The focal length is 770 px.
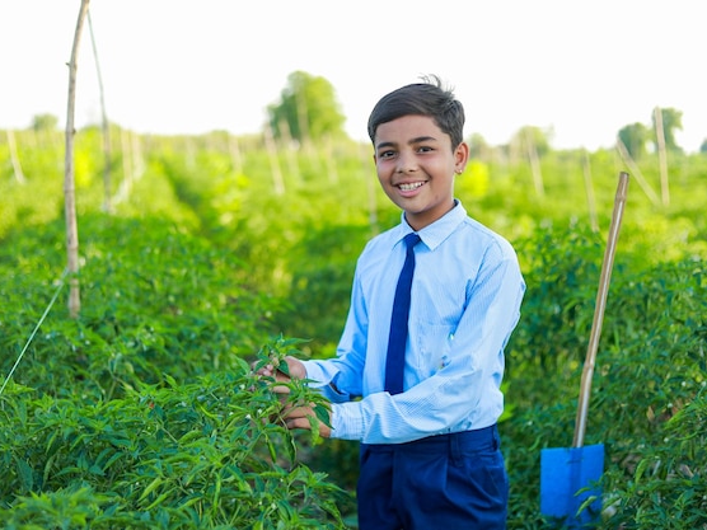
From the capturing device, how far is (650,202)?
52.4 feet

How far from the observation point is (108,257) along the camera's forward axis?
448 cm

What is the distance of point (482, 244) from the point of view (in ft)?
6.90

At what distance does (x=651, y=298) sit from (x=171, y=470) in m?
2.66

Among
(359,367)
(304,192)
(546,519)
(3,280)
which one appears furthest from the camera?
(304,192)

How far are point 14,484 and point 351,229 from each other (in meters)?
7.38

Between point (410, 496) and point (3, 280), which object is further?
point (3, 280)

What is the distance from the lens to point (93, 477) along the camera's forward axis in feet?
6.32

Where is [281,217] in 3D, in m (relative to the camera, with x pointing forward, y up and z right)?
(11.82, 0.72, -1.10)

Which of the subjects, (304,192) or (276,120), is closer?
(304,192)

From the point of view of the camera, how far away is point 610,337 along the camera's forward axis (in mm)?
3844

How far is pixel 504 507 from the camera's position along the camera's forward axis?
2183 millimetres

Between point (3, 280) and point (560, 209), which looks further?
point (560, 209)

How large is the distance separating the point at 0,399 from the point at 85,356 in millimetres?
1072

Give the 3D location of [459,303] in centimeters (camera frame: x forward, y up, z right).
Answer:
(209, -10, 29)

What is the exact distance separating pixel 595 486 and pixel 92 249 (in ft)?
12.2

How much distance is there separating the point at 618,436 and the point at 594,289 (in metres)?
0.85

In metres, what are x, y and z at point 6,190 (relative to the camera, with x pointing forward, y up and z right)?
(10.60, 1.03, -4.76)

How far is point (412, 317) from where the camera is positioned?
7.00ft

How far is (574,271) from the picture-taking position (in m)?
4.06

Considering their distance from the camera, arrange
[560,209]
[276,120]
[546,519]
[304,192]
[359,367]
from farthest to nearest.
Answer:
[276,120] > [304,192] > [560,209] > [546,519] > [359,367]

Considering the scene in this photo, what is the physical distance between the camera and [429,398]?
191cm

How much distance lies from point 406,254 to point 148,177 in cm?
1712
